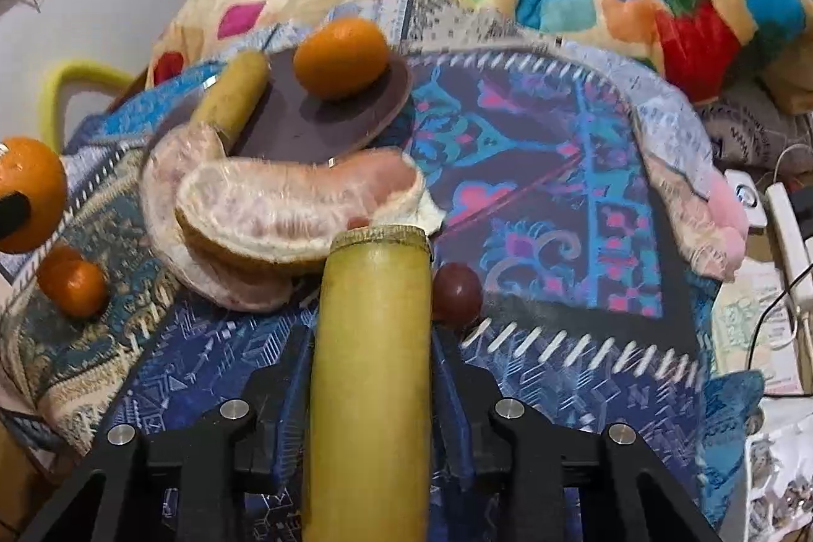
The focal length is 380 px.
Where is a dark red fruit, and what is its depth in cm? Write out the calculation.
Position in the image: (455, 283)
Edges: (457, 263), (457, 328)
Span in pixels = 328 - 263 = 65 px
Physical span ~ 2.4 cm
Distance from the camera = focal length * physical span / span in pixels = 380 * 2.4 / 65 = 14.0 cm
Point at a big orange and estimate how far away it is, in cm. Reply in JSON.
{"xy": [345, 56], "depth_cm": 20.7}
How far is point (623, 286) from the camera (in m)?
0.133
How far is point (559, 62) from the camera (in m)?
0.231
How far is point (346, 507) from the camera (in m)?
0.075
